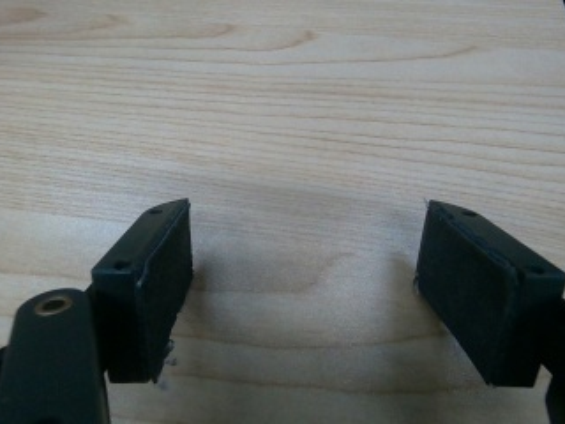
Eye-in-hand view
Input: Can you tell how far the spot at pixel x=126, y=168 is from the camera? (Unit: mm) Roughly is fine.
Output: 124 mm
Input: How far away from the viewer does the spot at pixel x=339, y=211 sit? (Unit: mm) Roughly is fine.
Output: 118 mm
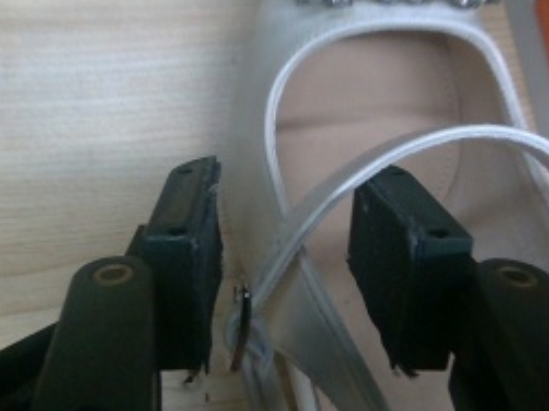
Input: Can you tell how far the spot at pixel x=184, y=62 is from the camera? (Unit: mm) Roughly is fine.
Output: 158 mm
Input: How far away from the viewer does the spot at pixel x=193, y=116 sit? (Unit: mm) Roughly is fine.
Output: 156 mm
